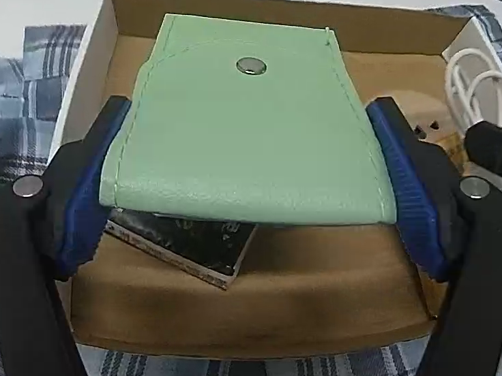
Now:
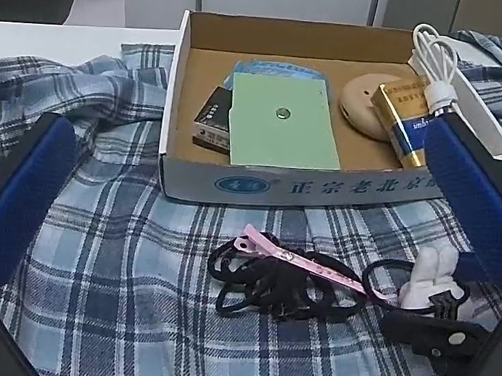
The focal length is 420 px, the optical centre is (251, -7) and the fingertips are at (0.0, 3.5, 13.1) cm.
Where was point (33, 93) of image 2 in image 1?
out of view
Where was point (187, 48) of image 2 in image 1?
[111, 41]
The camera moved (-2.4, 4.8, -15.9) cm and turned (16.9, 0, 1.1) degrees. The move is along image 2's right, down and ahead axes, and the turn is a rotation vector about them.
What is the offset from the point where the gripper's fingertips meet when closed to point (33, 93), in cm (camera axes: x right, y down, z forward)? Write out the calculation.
Match in image 1: out of view, so can't triangulate
Depth by eye ≈ 24.3 cm
Right of the camera ≈ -14.3 cm
Down from the camera ≈ 6.6 cm
From the fingertips = (right, down, depth) − fingertips = (-14.3, 6.6, 24.3) − (0.0, 3.5, 13.1) = (-14.3, 3.1, 11.2) cm
Between the fingers? no
